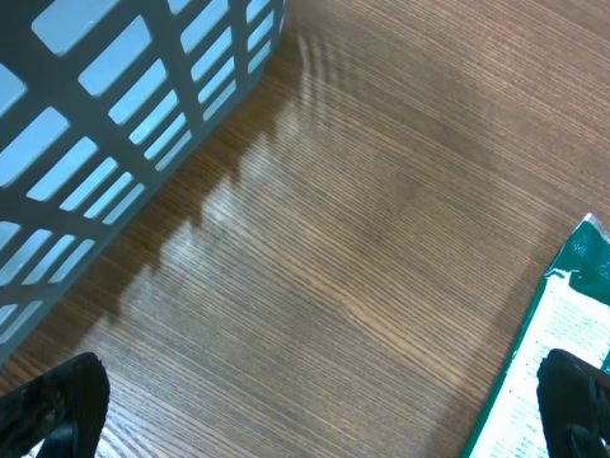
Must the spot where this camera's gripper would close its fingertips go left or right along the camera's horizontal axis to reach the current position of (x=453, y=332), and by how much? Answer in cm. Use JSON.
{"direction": "right", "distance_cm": 8.9}

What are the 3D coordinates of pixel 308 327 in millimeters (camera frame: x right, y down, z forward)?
(2, 60, 251)

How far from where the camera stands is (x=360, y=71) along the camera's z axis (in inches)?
11.29

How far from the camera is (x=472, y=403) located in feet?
0.81

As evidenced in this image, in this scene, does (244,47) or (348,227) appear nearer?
(244,47)

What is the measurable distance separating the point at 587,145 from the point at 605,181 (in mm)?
28

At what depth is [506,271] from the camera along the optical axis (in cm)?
26.3

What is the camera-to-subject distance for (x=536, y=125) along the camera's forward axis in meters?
0.28

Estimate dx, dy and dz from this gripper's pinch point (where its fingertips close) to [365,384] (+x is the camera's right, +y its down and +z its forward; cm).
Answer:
(3.3, 6.0, 15.1)

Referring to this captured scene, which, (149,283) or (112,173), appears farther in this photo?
(149,283)

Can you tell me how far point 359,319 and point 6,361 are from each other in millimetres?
204

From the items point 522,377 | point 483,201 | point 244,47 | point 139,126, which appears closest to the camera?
point 139,126

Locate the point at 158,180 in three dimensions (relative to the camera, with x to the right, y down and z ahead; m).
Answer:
(-0.081, -0.027, 0.231)

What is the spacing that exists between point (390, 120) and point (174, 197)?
15.2 centimetres

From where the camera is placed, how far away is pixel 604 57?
29.7 cm

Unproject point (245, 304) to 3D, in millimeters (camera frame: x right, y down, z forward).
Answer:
(-36, 46, 253)

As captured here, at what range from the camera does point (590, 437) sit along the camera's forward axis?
2.79 inches

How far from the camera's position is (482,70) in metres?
0.29

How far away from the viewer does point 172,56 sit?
0.511 feet

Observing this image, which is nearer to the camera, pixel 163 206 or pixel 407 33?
pixel 163 206

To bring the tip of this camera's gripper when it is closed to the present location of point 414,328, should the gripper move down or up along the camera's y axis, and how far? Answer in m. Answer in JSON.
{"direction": "down", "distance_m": 0.028}

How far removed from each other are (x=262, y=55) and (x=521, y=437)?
0.867 ft

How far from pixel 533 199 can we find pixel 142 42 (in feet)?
0.83

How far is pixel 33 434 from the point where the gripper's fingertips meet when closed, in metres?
0.06

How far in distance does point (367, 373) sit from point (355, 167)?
0.13 metres

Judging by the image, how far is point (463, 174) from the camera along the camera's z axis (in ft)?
0.90

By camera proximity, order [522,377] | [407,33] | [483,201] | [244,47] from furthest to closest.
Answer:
[407,33], [483,201], [522,377], [244,47]
